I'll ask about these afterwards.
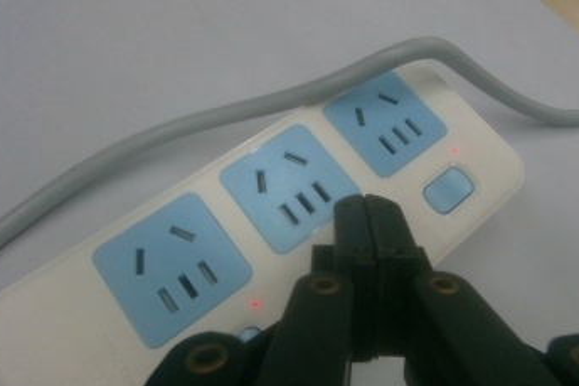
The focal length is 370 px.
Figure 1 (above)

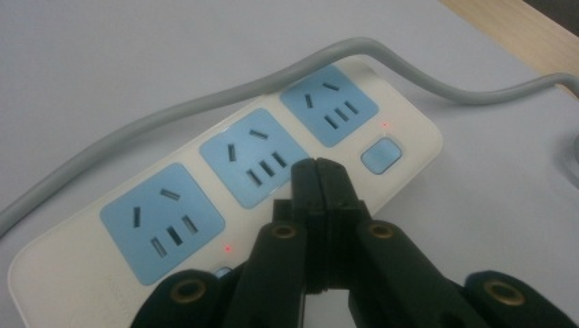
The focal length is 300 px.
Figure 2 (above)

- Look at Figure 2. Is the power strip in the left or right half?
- Left
